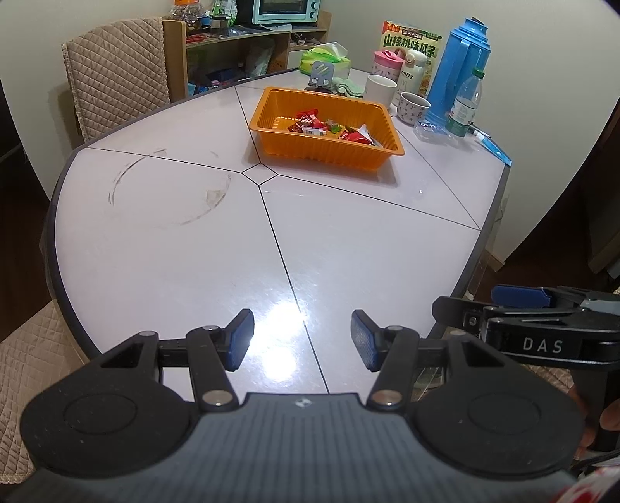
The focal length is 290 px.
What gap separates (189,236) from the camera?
38.3 centimetres

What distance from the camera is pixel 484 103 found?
3.288 feet

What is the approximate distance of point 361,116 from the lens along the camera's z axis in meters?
0.608

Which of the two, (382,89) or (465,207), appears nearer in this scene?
(465,207)

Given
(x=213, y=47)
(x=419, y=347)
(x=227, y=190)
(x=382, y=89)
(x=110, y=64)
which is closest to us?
(x=419, y=347)

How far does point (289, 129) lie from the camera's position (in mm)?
579

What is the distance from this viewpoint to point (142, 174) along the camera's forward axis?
1.473 feet

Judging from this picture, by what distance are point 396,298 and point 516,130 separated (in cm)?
118.8

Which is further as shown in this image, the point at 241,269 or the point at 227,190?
the point at 227,190

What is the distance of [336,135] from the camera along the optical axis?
0.588m

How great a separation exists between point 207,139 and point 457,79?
2.115ft

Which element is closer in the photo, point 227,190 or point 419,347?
point 419,347

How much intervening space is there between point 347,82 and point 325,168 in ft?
1.427

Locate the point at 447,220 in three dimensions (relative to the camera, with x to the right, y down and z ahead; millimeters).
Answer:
(264, -44, 481)

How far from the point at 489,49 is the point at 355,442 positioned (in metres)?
0.890

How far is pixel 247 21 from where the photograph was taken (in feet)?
3.560

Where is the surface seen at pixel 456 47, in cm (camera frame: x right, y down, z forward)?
(40.5, -52.0, 54.7)

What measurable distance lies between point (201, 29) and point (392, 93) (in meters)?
0.954

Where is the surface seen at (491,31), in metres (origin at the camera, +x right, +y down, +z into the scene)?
(0.805, -0.906, 0.769)

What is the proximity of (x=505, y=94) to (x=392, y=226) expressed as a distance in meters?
1.080

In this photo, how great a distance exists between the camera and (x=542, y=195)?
1026 mm

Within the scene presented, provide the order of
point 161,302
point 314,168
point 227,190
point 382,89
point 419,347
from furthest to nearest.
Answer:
point 382,89
point 314,168
point 227,190
point 161,302
point 419,347

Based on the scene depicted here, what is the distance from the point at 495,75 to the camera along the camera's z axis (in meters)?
0.889
